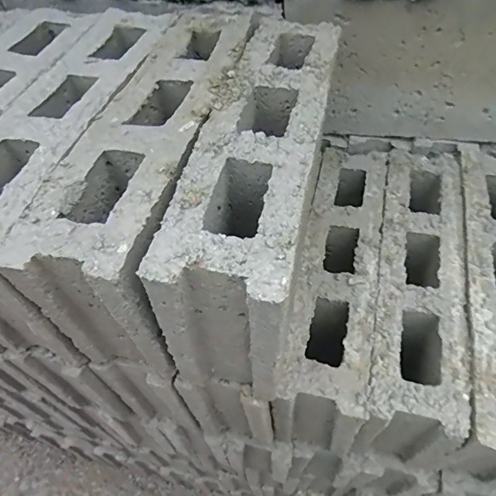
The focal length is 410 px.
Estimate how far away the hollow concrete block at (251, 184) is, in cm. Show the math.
Opposite edges: (268, 16), (195, 381)
Real span ≈ 39.8 cm
Span in the image = √((268 - 195)² + (381 - 16)²) = 372 px
Distance from the camera = focal length × real span / span in the image = 410 × 39.8 / 372 = 43.9 cm
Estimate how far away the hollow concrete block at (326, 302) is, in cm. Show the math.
Opposite edges: (344, 152), (320, 446)
Real span ≈ 41.8 cm
Span in the image = √((344 - 320)² + (446 - 152)²) = 295 px
Distance from the camera = focal length × real span / span in the image = 410 × 41.8 / 295 = 58.1 cm
